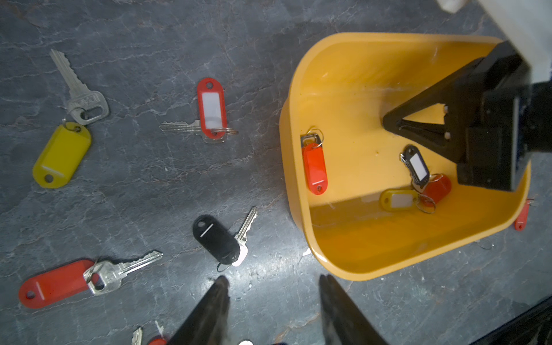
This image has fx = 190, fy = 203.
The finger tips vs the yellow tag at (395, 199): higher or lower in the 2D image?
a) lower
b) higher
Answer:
a) lower
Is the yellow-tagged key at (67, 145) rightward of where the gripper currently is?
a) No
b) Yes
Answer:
a) No
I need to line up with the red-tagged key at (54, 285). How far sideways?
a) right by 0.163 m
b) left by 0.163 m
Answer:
b) left by 0.163 m
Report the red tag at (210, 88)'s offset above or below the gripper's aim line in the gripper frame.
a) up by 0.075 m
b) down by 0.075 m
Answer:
a) up by 0.075 m
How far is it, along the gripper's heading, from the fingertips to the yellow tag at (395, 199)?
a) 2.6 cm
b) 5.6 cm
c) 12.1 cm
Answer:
c) 12.1 cm
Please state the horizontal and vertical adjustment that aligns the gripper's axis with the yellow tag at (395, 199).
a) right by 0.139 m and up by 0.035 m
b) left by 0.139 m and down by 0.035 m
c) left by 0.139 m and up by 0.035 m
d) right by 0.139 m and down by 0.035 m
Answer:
d) right by 0.139 m and down by 0.035 m
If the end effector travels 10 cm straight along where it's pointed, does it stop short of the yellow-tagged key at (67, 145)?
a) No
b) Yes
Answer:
a) No
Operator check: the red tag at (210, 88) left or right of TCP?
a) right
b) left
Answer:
b) left
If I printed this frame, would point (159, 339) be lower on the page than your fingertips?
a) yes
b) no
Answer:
a) yes
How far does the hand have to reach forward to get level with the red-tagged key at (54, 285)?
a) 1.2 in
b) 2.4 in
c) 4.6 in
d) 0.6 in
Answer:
a) 1.2 in
